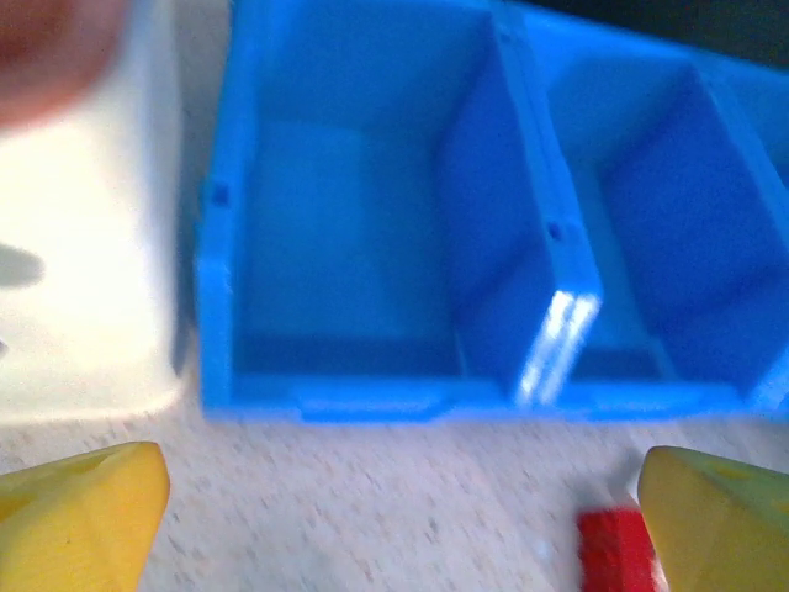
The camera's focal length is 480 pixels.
**Suppose a cable pulls the pale block near (86, 247) and the red brick near (613, 556) toward the lens at the same speed. Does the pale block near (86, 247) arrive first?**
yes

**If a card slides sideways across the lens and the pale block near (86, 247) is still visible after the red brick near (613, 556) is hidden, which side did the card come from, right or left?**
right

**If the robot finishes with the red brick near (613, 556) and moves on to the pale block near (86, 247), is its sideways motion in the image to the left or right?**
left

**To touch the pale block near (86, 247), would the camera have to travel farther than the red brick near (613, 556) is from it?**
no

